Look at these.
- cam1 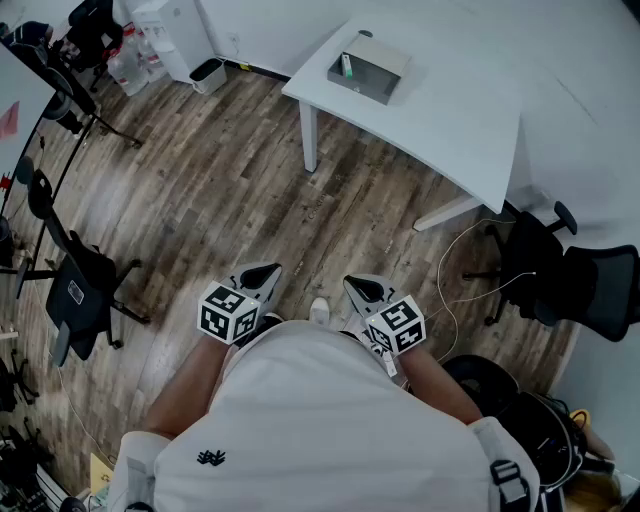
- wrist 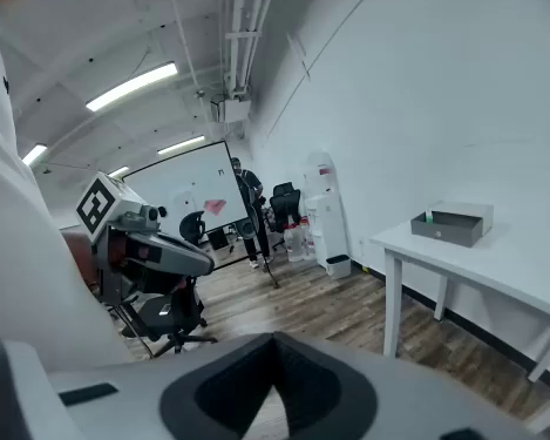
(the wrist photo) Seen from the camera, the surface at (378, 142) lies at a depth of 3.8 feet.
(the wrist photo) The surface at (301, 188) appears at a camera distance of 8.7 feet.
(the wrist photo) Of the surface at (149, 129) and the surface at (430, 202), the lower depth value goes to the surface at (430, 202).
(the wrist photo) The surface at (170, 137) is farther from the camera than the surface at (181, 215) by 7.0 feet.
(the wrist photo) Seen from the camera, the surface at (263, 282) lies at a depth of 6.8 feet.
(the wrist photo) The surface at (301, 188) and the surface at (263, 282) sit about 4.8 feet from each other.
